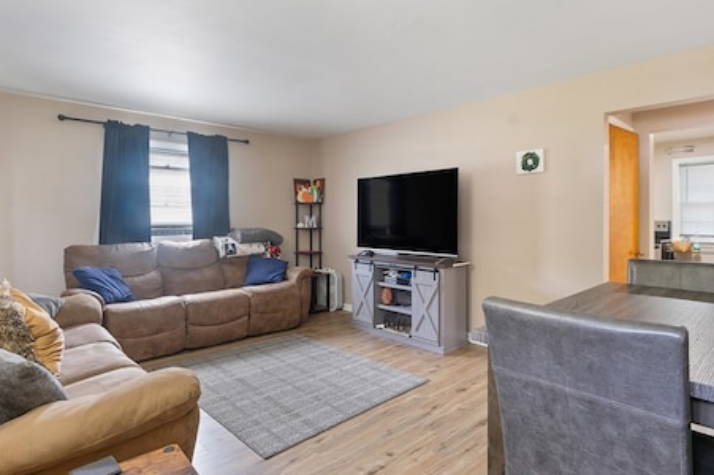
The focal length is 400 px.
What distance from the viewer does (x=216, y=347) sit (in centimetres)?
415

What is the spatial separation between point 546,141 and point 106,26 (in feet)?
10.5

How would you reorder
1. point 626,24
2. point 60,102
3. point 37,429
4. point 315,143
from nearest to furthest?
point 37,429 < point 626,24 < point 60,102 < point 315,143

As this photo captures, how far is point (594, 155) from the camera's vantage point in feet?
9.64

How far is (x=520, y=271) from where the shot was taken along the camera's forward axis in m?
3.51

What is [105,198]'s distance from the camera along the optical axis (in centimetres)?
435

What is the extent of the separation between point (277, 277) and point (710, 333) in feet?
13.6

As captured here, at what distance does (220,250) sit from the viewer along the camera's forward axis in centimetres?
482

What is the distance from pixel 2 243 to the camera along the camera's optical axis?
397 centimetres

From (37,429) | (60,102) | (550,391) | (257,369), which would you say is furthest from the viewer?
(60,102)

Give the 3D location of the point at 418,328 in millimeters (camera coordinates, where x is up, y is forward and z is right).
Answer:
(-878, 3889, 626)

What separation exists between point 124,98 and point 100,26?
5.71 feet

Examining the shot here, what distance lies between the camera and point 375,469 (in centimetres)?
209

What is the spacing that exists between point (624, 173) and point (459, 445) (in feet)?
9.29

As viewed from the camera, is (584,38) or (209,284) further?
(209,284)

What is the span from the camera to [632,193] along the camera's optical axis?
3.60m

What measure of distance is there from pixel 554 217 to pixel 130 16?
325 cm

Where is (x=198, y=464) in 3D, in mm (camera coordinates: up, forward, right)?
(-1174, 2243, -800)

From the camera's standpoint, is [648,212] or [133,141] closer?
[648,212]

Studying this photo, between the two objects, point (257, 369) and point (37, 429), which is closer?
point (37, 429)

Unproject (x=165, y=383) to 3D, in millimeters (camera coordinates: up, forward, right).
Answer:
(-558, 1658, -720)

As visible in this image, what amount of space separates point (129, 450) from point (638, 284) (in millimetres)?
2371

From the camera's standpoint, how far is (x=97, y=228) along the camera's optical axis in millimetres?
4395
